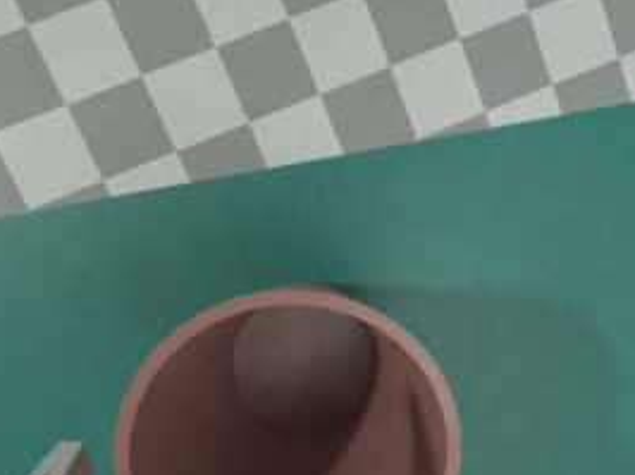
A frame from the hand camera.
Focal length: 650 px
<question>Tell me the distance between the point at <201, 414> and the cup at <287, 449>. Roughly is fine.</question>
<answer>34 mm</answer>
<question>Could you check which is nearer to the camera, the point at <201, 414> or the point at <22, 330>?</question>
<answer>the point at <201, 414></answer>
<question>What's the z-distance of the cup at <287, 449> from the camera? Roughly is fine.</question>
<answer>197 mm</answer>
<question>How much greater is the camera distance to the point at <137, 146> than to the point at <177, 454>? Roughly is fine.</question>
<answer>51 mm</answer>
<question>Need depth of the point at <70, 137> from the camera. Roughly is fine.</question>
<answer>210 mm</answer>
